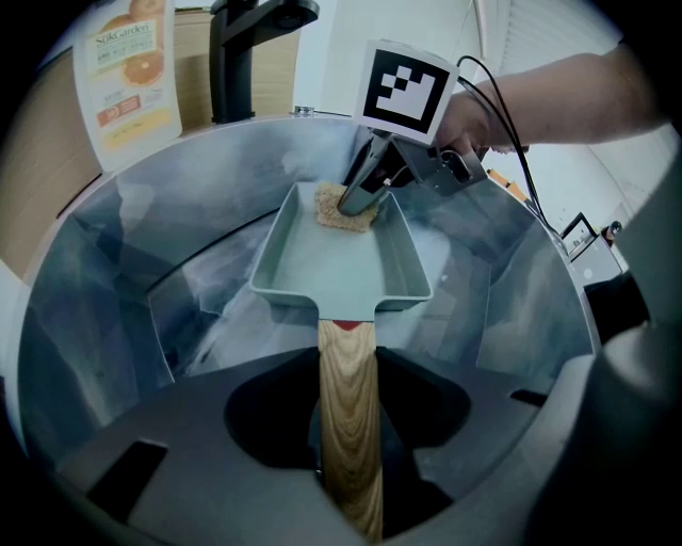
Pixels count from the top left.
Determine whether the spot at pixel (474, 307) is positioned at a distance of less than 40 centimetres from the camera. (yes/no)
Yes.
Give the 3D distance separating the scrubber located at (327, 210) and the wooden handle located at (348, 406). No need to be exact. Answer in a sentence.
Measured in 3D, the distance from the scrubber located at (327, 210) to the wooden handle located at (348, 406) is 22 centimetres.
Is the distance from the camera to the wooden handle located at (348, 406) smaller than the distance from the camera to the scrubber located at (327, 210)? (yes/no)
Yes.
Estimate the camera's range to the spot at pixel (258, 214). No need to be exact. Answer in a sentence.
The picture puts the spot at pixel (258, 214) at a depth of 22 centimetres.
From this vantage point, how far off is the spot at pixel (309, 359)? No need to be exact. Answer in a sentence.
The z-distance from the camera to the spot at pixel (309, 359) is 8 centimetres.
